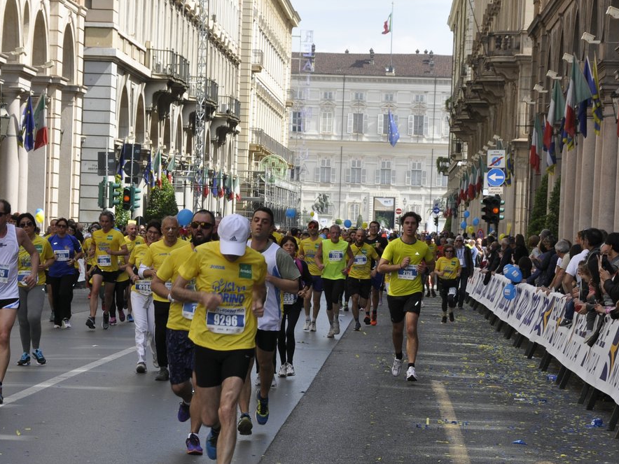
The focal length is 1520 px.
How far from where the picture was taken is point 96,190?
5446 cm

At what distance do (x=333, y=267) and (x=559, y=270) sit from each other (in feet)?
15.9

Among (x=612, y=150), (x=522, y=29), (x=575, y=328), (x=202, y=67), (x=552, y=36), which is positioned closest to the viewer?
(x=575, y=328)

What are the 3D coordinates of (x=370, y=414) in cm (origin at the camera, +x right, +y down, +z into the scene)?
(56, 168, 1391)

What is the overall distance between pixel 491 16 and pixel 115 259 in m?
53.7

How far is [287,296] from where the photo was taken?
17355mm

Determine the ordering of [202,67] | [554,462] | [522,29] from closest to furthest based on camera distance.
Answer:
[554,462] < [522,29] < [202,67]

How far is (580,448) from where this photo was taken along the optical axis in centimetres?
1229

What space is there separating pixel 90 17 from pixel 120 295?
29.1 meters

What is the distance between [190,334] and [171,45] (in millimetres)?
59074

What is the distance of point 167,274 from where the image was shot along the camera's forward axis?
1042 centimetres

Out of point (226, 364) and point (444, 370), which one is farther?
point (444, 370)

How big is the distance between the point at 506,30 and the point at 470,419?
160 ft

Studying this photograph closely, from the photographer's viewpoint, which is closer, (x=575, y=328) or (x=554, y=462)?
(x=554, y=462)

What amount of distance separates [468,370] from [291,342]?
2901 mm

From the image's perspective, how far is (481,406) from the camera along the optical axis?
15.1 metres

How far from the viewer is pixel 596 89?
98.2ft

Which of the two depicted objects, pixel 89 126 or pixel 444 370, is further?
pixel 89 126

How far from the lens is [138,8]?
5900 centimetres

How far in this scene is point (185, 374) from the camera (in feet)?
38.0

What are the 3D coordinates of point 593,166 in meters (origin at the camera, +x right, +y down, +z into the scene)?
(6.73, -1.56, 36.42)

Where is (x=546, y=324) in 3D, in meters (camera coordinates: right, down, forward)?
(3.22, 1.26, 20.80)

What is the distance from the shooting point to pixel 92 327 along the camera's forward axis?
23.9m
